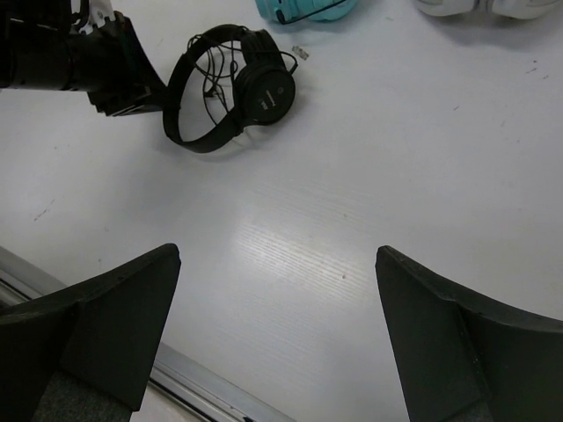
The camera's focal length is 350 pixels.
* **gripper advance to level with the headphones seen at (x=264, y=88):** 252 mm
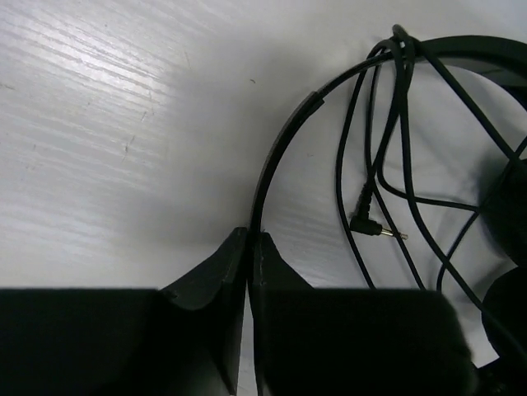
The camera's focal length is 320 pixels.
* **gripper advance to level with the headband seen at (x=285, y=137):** 24 mm
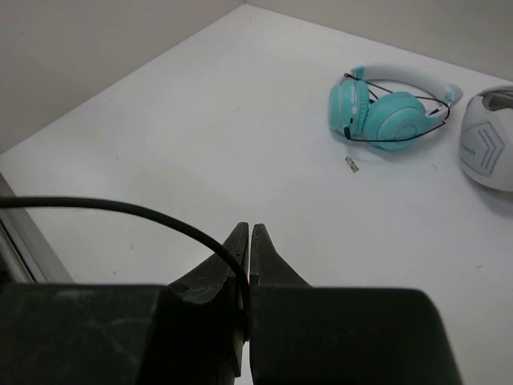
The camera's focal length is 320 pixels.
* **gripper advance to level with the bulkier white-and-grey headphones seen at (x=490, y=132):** 206 mm
